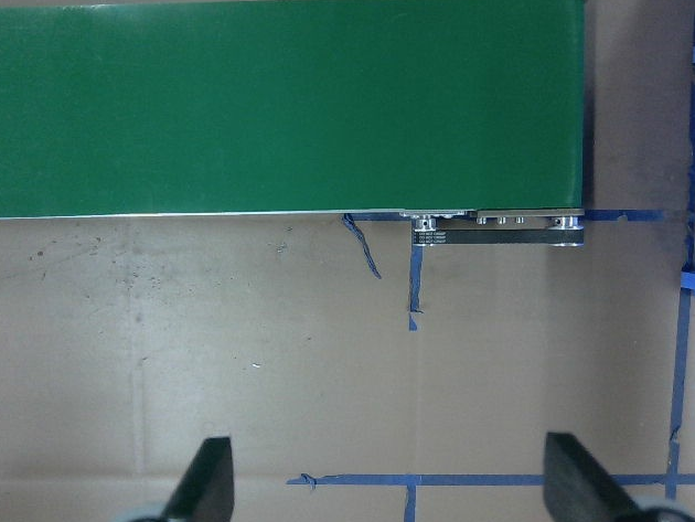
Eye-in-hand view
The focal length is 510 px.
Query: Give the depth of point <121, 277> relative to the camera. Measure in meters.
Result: 0.452 meters
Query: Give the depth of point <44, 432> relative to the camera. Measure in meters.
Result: 0.465 meters
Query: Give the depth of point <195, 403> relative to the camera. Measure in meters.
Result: 0.462 meters
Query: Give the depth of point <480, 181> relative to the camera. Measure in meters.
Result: 0.373 meters
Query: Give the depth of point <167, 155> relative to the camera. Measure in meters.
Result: 0.373 meters
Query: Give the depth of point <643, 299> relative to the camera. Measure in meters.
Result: 0.450 meters
